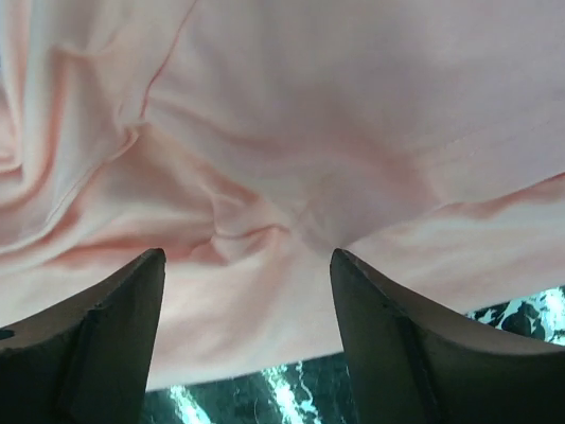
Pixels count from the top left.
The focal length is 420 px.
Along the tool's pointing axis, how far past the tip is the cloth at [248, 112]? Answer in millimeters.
49 mm

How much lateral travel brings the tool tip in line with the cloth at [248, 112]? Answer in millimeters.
Right: 1 mm

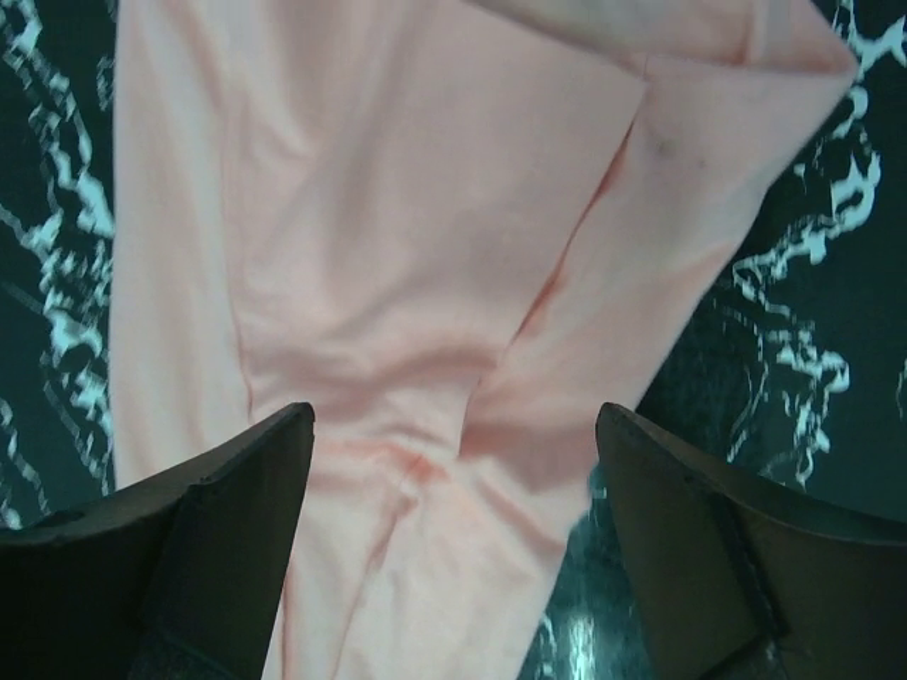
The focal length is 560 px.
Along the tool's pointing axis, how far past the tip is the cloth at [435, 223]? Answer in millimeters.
110 mm

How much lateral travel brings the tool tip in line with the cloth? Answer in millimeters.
Left: 8 mm

